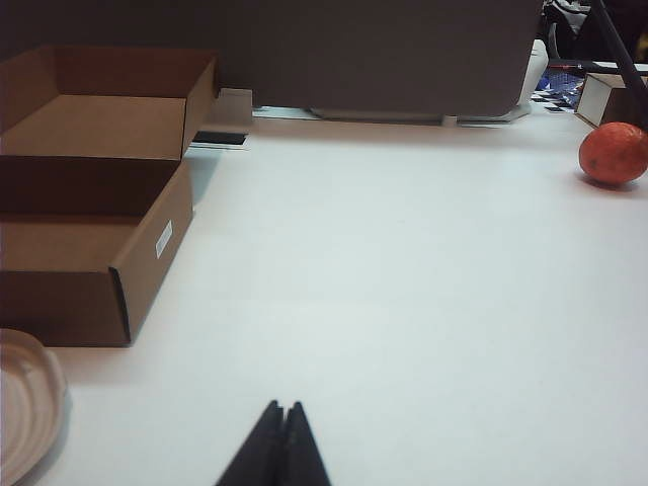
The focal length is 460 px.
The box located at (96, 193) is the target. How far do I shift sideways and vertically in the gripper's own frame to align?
22.5 cm left; 11.4 cm down
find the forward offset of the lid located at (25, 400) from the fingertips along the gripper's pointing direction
11.3 cm
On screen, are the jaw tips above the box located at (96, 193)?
nope
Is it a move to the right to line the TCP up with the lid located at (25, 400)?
nope
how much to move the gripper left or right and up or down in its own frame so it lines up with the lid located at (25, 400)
16.9 cm left; 13.5 cm down
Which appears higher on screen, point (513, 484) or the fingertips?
the fingertips
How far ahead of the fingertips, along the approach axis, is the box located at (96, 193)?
34.1 cm
